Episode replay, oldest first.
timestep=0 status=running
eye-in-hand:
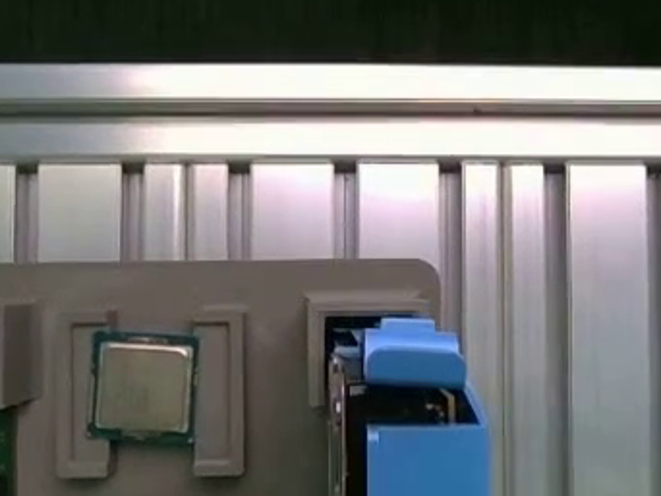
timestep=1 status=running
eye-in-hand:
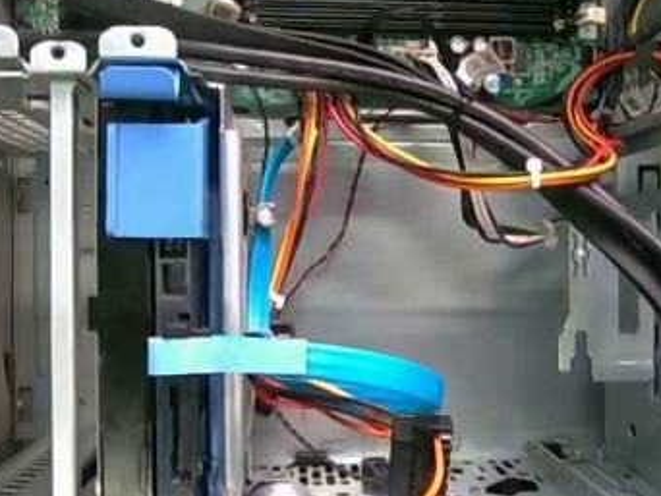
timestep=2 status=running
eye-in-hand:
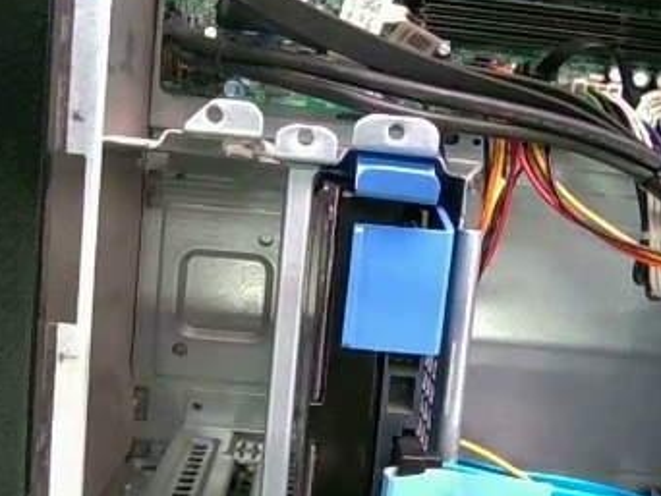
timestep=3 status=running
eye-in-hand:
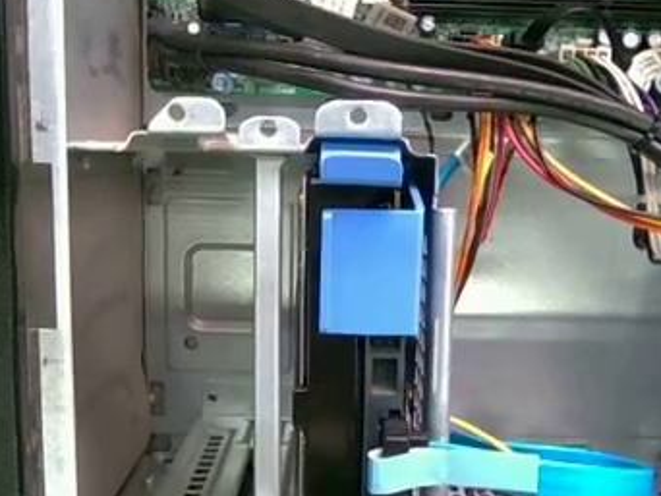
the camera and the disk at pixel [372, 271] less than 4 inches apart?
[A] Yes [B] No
B
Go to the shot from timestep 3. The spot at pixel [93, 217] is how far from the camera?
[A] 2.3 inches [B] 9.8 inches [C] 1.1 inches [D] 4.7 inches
B
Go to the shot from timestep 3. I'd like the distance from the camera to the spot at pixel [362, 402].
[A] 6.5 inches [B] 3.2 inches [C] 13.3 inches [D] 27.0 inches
A
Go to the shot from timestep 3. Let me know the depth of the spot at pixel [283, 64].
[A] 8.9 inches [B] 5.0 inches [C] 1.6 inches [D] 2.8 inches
A
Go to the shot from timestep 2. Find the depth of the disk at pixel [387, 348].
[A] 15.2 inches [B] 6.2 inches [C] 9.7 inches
B
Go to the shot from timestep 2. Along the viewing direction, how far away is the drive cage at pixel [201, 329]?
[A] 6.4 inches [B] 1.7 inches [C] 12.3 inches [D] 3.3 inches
C
